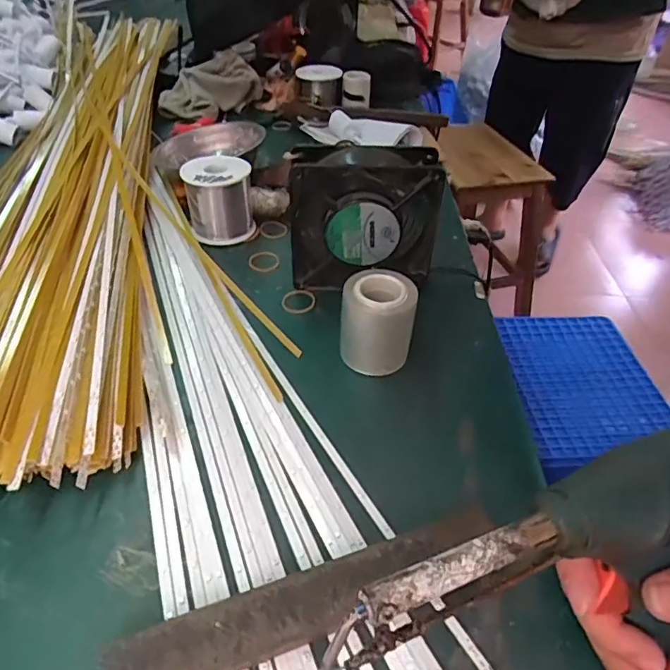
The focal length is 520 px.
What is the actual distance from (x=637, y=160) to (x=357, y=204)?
2401mm

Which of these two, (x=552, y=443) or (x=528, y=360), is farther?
(x=528, y=360)

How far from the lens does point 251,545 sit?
295 mm

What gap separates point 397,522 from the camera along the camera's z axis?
1.012 feet

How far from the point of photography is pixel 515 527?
20.9cm

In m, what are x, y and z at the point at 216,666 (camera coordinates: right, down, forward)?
(-0.054, 0.152, 0.237)

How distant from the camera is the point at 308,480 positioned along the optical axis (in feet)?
1.071

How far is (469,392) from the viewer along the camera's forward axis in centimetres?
38.8

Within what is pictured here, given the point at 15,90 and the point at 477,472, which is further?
the point at 15,90

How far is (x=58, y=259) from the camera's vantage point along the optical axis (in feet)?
1.431

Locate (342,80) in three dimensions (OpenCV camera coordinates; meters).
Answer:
(0.011, -0.364, 0.739)

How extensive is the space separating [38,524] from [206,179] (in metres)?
0.323

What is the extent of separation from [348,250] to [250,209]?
160mm

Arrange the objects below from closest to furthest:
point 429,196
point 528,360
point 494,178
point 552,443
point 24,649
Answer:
point 24,649
point 429,196
point 552,443
point 528,360
point 494,178

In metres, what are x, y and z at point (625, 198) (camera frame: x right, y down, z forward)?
(1.256, -0.591, 2.239)

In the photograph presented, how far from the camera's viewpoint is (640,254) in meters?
2.086

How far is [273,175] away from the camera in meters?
0.622

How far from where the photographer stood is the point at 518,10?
135.6 cm

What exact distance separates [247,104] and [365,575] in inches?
28.64

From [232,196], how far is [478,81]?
1.739 m

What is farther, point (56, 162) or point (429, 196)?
point (56, 162)

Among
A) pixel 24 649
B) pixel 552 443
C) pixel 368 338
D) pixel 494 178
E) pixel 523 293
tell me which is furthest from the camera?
pixel 523 293

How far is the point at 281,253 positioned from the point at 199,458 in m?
0.237
